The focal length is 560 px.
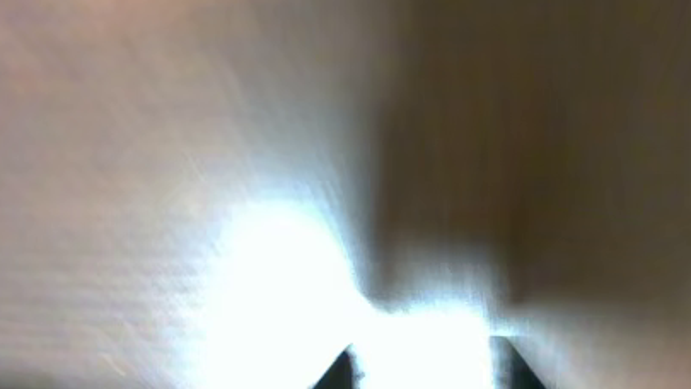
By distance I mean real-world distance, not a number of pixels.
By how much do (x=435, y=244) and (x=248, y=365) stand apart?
4.7 centimetres

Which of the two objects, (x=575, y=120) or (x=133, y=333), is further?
(x=133, y=333)

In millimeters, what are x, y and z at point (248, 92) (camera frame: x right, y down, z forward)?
(-17, -18, 102)

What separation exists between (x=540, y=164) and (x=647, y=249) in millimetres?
25

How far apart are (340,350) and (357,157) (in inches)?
1.55

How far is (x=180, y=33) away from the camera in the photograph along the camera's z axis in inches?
4.02

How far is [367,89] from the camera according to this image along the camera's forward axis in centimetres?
9.7

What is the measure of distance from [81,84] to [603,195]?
0.319 feet

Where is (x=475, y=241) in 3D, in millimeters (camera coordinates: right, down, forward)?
(24, 9, 100)

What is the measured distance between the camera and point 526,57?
0.295 feet

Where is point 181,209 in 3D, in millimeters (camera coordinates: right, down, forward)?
(-31, 3, 111)

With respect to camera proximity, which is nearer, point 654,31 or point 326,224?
point 654,31

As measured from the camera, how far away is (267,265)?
110mm

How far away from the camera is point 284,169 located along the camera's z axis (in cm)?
10.5

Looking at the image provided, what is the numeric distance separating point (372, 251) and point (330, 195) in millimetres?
13

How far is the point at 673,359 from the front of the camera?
0.098 meters

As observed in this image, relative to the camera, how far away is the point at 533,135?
0.093 metres

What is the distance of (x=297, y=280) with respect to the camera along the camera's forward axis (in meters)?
0.110

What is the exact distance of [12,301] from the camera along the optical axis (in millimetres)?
125

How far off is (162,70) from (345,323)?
58 millimetres
